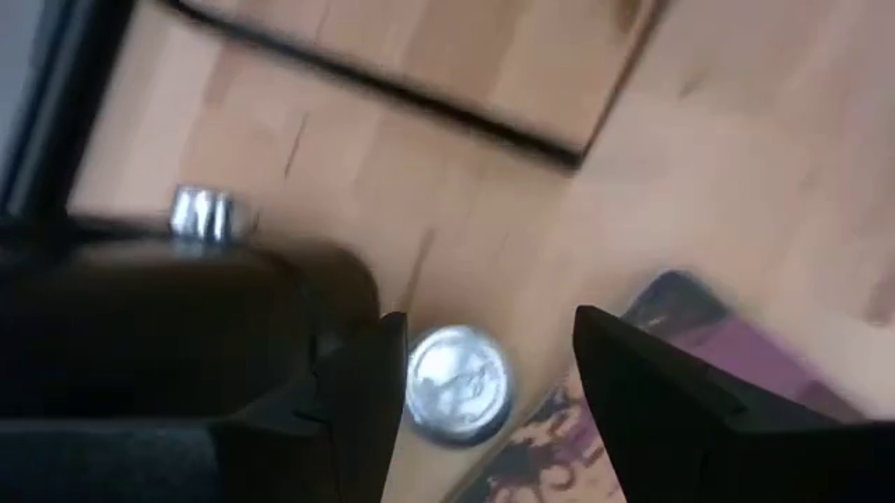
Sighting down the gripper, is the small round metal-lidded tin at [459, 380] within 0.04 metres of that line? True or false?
False.
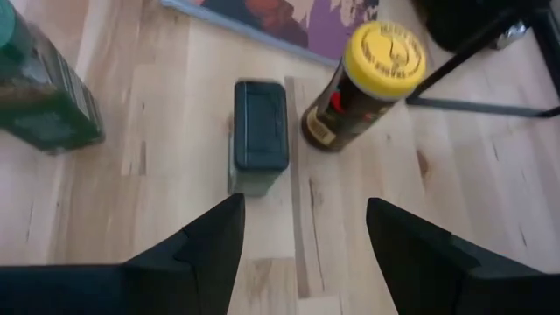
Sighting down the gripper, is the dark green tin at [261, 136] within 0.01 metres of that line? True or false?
False.
